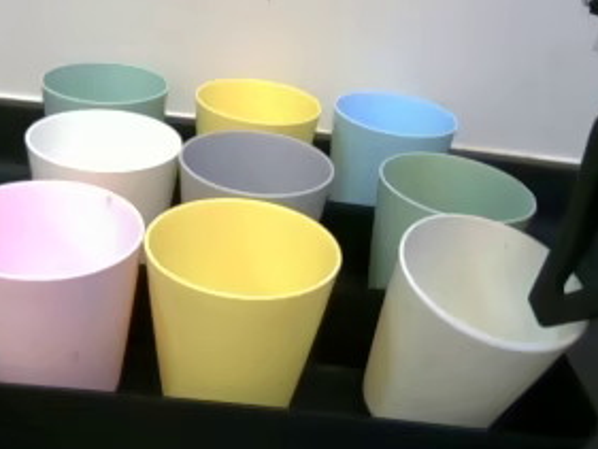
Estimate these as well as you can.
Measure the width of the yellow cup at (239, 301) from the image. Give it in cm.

6.5 centimetres

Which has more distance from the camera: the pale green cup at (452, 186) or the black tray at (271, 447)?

the pale green cup

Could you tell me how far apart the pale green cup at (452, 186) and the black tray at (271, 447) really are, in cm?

17.8 centimetres

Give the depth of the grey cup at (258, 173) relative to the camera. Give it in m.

0.361 metres

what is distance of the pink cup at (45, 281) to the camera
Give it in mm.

234 millimetres

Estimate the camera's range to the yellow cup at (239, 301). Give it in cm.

23.7 centimetres

